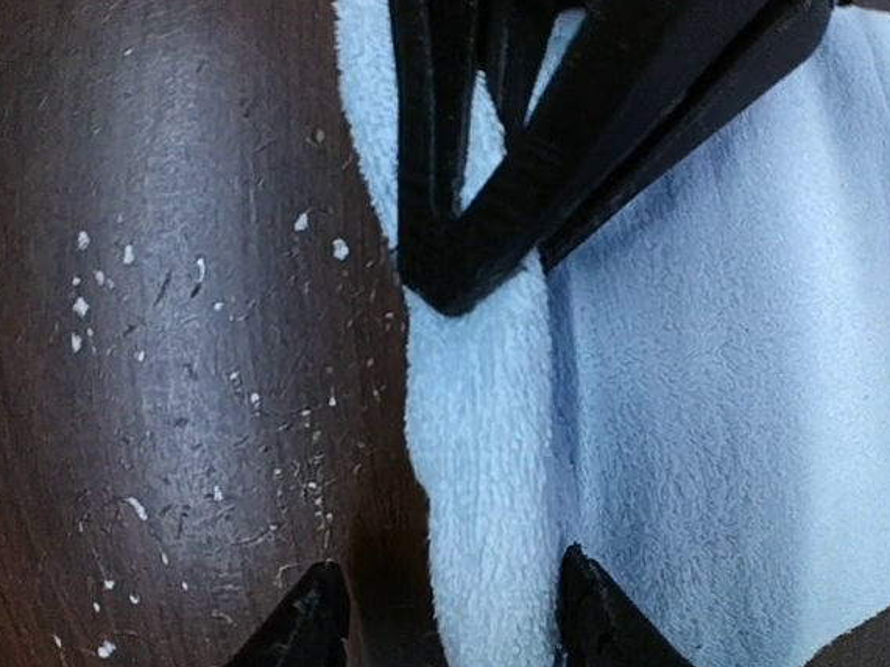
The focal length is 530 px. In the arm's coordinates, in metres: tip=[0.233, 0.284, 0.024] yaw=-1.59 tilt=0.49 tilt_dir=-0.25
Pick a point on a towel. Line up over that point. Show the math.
Towel: at (699, 402)
Spot straight below the gripper: (454, 588)
Error right in the image ≈ 0.053 m
Error up in the image ≈ 0.033 m
Image right, in the arm's axes = (cos(yaw), sin(yaw)) = (cos(-1.59), sin(-1.59)) = (-0.019, -1.000)
Image up, in the arm's axes = (-sin(yaw), cos(yaw)) = (1.000, -0.019)
Move = error right · image right + error up · image up = 0.053 · (-0.019, -1.000) + 0.033 · (1.000, -0.019) = (0.032, -0.054) m
Goal = tip + move = (0.233, 0.284) + (0.032, -0.054) = (0.265, 0.230) m
Distance to move = √(0.032² + (-0.054)²) = 0.063 m
Lined up before moving (within 0.02 m)? 0.063 ≥ 0.02, so no
